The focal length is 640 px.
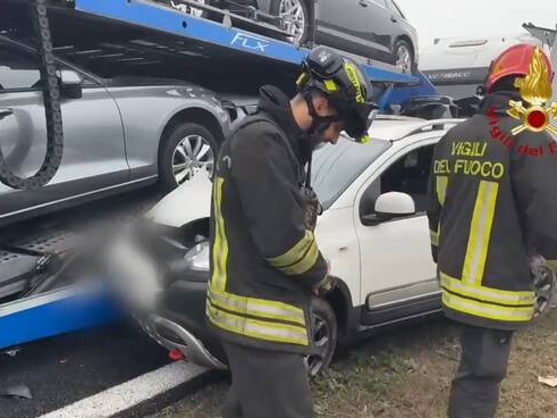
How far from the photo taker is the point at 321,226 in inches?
141

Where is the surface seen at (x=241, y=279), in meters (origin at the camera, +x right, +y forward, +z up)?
(-0.12, 2.04, -0.23)

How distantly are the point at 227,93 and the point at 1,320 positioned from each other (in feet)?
11.2

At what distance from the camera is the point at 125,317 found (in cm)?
381

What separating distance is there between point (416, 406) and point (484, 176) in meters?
1.63

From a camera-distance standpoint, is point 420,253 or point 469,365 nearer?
point 469,365

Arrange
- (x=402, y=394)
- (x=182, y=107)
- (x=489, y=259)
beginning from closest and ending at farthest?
(x=489, y=259) < (x=402, y=394) < (x=182, y=107)

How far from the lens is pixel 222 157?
2042 millimetres

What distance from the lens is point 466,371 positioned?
8.23ft

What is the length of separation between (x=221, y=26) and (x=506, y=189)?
9.20ft

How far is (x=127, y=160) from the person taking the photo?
4.69 m

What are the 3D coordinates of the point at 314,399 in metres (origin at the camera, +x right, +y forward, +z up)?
(0.20, 3.49, -1.04)

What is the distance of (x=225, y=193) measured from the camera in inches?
79.4

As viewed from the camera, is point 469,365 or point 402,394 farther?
point 402,394

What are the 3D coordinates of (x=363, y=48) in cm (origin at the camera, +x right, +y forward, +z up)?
(91, 682, 171)

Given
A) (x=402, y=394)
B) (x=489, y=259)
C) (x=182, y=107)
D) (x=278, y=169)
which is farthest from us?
(x=182, y=107)

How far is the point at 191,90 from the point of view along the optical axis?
5.38 metres

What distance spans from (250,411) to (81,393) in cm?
183

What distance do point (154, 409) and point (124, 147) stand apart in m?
2.01

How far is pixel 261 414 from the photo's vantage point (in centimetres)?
206

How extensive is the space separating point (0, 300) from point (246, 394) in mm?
1882

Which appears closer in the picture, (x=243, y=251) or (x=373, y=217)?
(x=243, y=251)

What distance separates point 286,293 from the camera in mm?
2066
